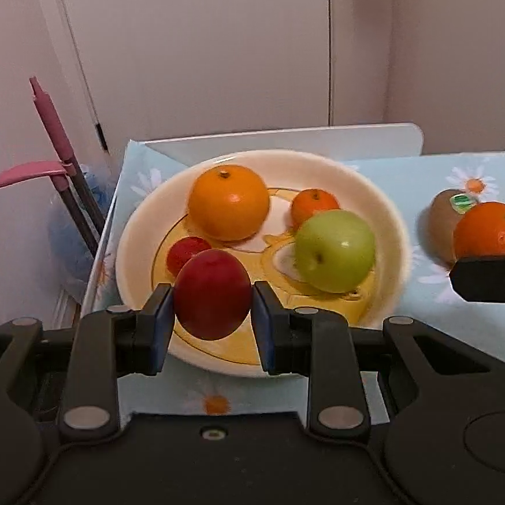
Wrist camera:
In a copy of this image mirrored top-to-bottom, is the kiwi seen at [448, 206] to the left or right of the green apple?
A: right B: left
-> A
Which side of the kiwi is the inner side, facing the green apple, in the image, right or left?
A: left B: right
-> A
